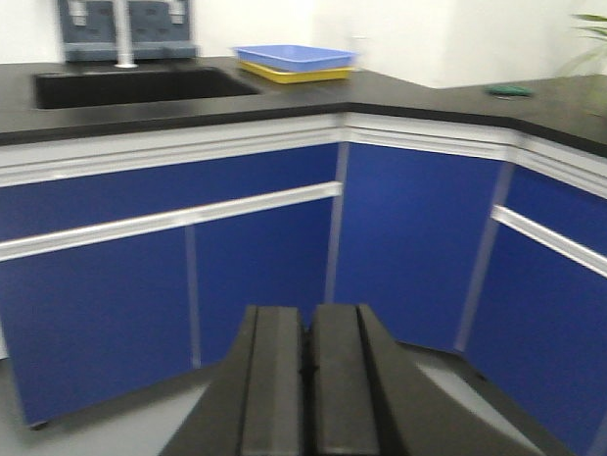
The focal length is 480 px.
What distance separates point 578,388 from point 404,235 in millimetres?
509

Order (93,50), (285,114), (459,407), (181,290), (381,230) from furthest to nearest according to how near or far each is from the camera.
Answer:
(93,50), (381,230), (181,290), (285,114), (459,407)

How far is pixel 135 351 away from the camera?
46.02 inches

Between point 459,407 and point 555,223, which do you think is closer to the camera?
point 459,407

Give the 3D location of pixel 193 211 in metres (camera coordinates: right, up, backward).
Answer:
(-0.244, 0.037, -1.074)

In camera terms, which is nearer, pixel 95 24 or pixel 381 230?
pixel 381 230

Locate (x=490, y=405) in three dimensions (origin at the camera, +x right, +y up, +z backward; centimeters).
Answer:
(49.4, -47.0, -131.4)

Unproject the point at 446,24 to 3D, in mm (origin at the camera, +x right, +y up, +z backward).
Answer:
(355, 506, -1196)

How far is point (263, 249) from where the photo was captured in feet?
3.99

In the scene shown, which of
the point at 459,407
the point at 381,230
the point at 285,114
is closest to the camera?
the point at 459,407

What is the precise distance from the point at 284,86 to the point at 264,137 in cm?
22.1

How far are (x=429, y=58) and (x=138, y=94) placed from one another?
0.81 meters

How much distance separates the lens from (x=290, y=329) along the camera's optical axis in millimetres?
104

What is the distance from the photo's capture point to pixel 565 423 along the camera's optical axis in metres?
1.14

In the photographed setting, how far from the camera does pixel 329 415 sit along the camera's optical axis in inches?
3.20

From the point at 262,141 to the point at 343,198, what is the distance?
28.7cm

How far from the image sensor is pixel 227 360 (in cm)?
9.4

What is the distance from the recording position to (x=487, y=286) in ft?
4.17

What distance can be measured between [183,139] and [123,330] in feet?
1.53

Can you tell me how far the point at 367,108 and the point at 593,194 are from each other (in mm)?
504

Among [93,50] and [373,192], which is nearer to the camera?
[373,192]

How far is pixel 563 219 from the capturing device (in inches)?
41.44

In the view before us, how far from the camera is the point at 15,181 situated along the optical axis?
2.874 ft
